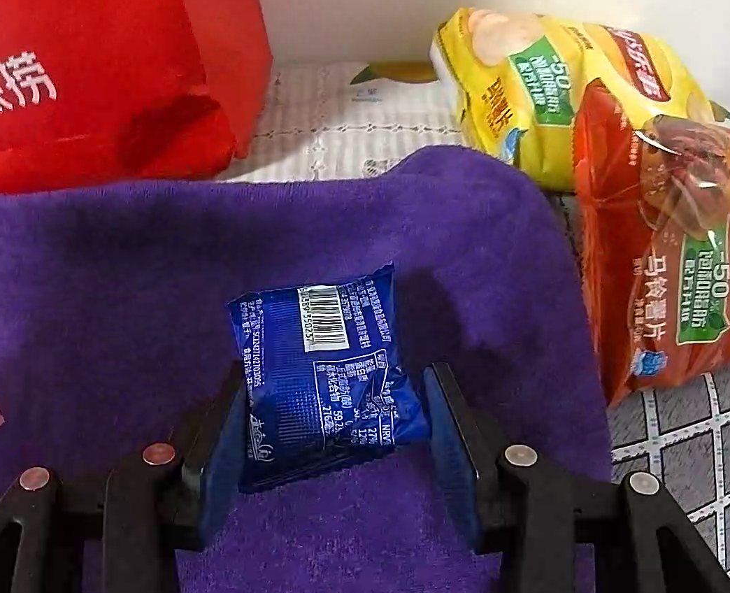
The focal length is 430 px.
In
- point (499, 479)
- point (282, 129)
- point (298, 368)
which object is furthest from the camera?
point (282, 129)

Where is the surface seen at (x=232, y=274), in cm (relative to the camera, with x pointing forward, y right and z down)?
(16.5, -5.2, -0.8)

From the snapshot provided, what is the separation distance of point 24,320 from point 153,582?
0.181 m

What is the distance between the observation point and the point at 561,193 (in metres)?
0.179

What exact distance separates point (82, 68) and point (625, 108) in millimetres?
230

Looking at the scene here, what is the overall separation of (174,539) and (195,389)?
96 mm

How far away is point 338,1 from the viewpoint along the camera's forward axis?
8.52 inches

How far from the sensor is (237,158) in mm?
210

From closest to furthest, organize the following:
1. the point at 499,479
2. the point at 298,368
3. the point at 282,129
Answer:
the point at 499,479
the point at 298,368
the point at 282,129

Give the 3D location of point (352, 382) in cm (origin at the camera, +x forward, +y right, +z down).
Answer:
(10.9, -0.3, 2.2)

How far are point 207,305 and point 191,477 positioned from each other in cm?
10.2

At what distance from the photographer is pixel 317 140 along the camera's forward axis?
0.216m

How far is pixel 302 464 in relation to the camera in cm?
10.1

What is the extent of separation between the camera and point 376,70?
242 mm

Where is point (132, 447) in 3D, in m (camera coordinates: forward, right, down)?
(0.144, -0.090, 0.061)

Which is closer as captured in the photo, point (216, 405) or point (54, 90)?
point (216, 405)

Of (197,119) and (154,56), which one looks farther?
(197,119)

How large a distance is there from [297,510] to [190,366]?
0.226 feet

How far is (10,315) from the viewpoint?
16.3cm

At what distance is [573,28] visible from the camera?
0.170 metres

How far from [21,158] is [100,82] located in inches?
3.15

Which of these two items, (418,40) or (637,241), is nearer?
(637,241)

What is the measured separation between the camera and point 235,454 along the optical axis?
3.54 inches
